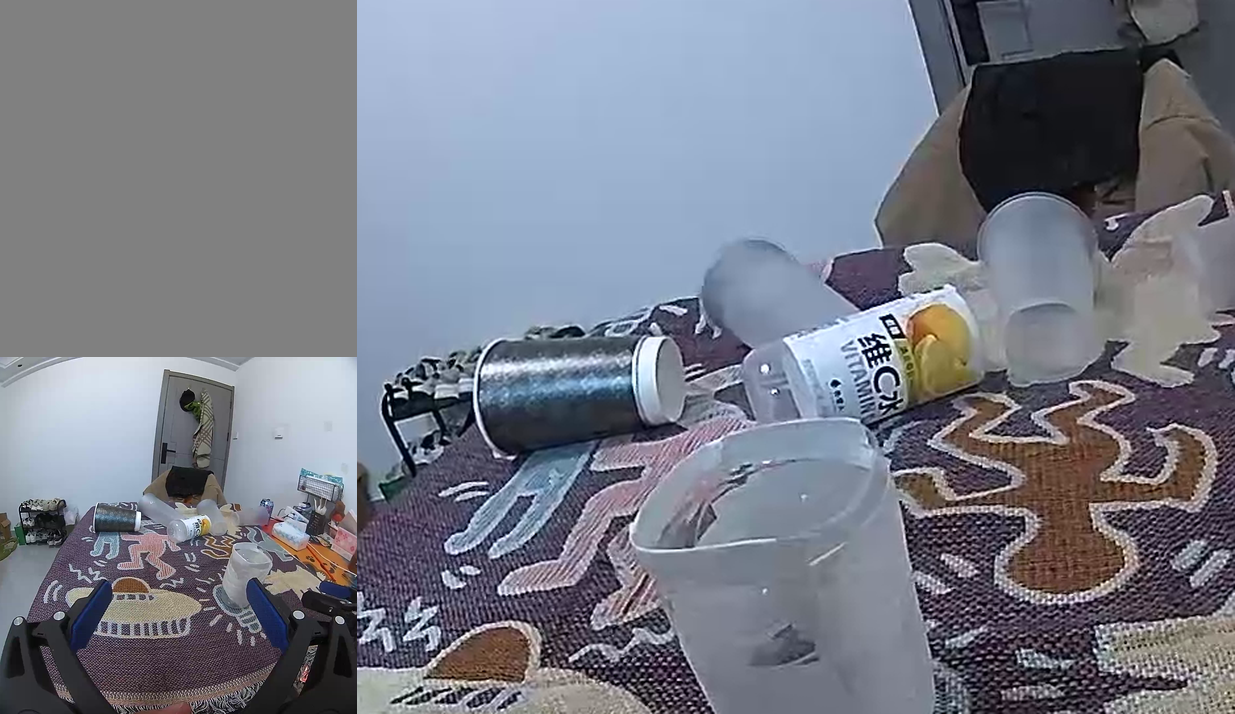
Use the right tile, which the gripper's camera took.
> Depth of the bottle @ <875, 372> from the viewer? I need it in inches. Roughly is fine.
17 in from the camera.
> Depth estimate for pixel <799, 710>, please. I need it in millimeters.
Somewhere near 198 mm.
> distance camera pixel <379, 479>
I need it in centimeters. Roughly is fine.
Somewhere near 248 cm.
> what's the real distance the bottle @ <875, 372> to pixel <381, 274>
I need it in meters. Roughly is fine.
Approximately 2.17 m.
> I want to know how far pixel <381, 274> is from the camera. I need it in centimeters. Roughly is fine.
218 cm from the camera.
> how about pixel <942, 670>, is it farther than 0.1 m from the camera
Yes.
